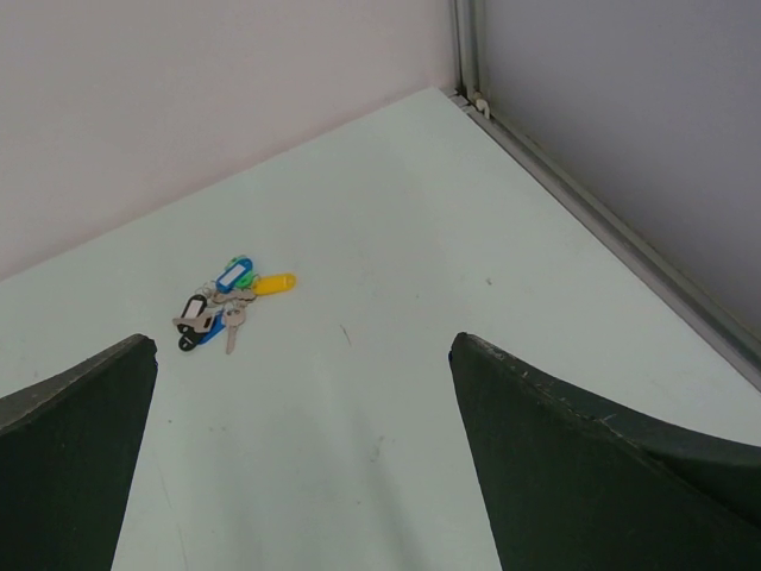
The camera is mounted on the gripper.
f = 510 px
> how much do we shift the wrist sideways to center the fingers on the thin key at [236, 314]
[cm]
From here, 7.1 centimetres to the left.
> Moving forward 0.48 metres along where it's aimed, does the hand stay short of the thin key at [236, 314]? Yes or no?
no
